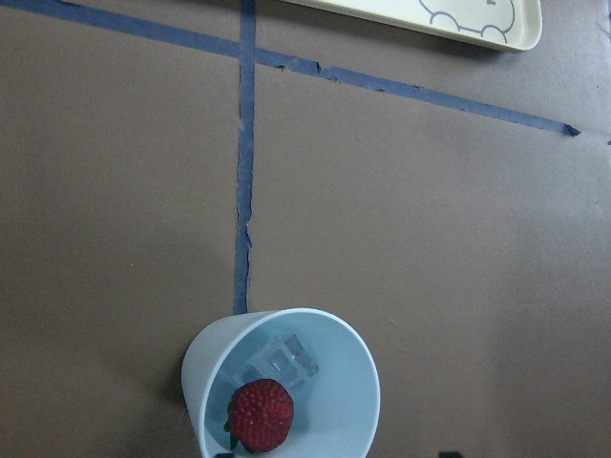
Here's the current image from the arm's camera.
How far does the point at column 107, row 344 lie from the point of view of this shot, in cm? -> Roughly 21.6 centimetres from the viewpoint.
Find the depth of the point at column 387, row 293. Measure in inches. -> It's about 11.7 inches away.
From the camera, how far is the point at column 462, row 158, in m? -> 0.339 metres, roughly.
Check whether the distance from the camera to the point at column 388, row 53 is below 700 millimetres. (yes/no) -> Yes.
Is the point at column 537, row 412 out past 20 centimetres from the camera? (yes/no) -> Yes.
